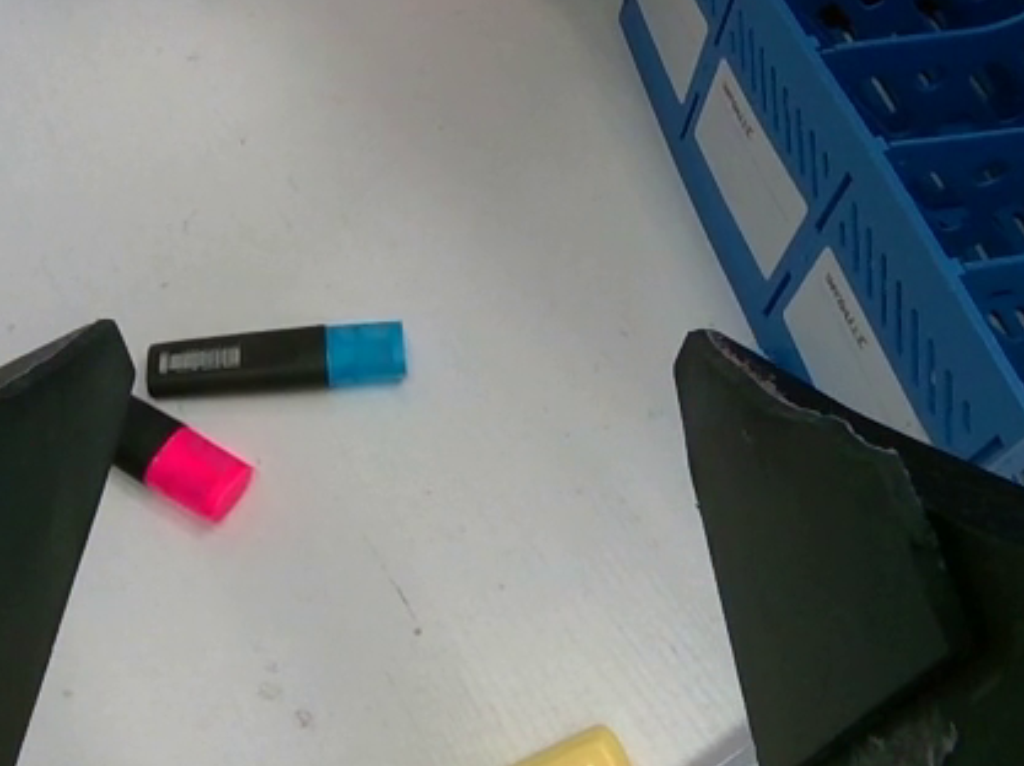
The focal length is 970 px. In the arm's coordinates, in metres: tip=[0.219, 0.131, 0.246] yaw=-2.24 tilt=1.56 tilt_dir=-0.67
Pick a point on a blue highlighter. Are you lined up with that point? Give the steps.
Blue highlighter: pixel (273, 359)
Where the gripper would land if lowered straight down: (370, 706)
Offset right in the image ≈ -0.046 m
Offset up in the image ≈ 0.126 m
Image right, in the arm's axes = (cos(yaw), sin(yaw)) = (cos(-2.24), sin(-2.24)) = (-0.620, -0.784)
Image up, in the arm's axes = (-sin(yaw), cos(yaw)) = (0.784, -0.620)
Move = offset right * image right + offset up * image up = -0.046 * (-0.620, -0.784) + 0.126 * (0.784, -0.620) = (0.127, -0.042) m
Target = tip + move = (0.219, 0.131) + (0.127, -0.042) = (0.346, 0.089) m
Distance to move = sqrt(0.127^2 + (-0.042)^2) = 0.134 m
Lined up (within 0.02 m)? 0.134 >= 0.02, so no
